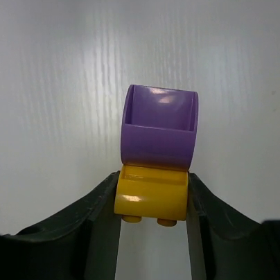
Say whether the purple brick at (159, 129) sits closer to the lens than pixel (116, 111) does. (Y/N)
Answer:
Y
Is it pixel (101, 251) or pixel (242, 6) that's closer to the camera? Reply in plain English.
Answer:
Pixel (101, 251), by the look of it.
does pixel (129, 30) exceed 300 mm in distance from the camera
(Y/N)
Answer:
N
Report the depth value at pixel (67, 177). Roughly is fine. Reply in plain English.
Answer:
198 mm.
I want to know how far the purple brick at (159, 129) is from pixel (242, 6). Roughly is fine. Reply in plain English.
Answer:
They're about 148 mm apart.
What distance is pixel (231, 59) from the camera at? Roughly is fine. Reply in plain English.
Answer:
Around 200 mm.
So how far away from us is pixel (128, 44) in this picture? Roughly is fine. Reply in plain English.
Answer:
199 mm or so.
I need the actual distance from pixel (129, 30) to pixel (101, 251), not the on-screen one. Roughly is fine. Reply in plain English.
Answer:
About 158 mm, straight-line.
